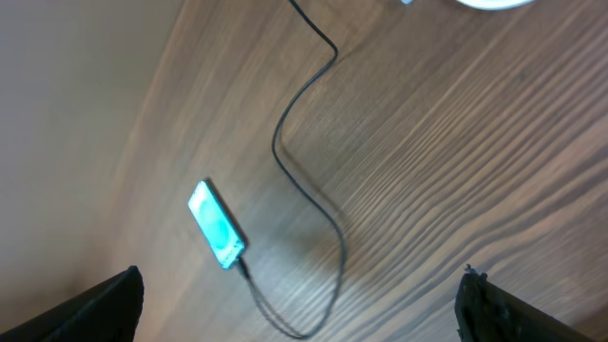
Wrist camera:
1. Straight-line distance, point (0, 204) to point (386, 121)? I need it in millimeters. Just the number.
820
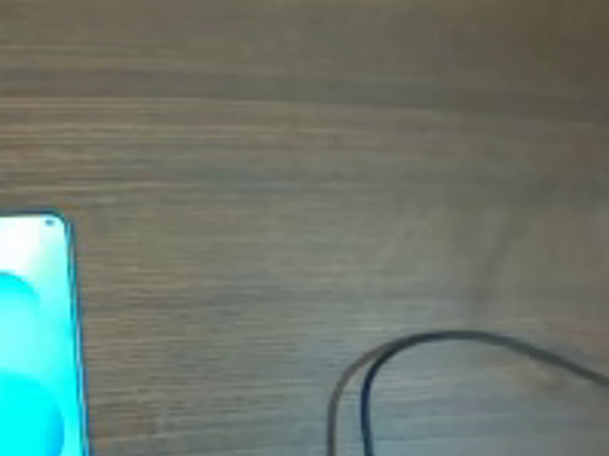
2. Straight-line distance, point (576, 194) to point (298, 191)? I need it in millimeters. Just the number.
178
